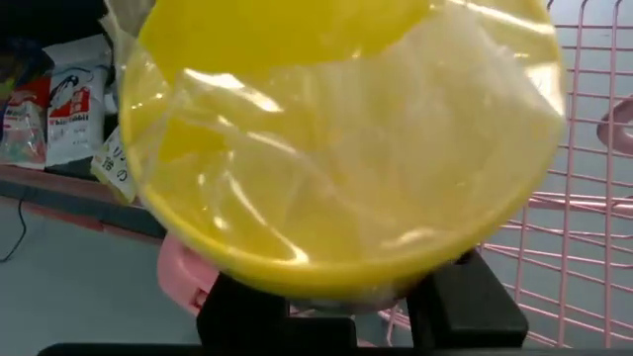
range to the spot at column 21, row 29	27.3 inches
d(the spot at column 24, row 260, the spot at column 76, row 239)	9.8 inches
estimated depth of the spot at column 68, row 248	43.8 inches
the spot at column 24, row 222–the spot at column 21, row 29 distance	34.5 inches
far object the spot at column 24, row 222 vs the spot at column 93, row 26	The spot at column 24, row 222
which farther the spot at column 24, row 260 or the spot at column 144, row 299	The spot at column 24, row 260
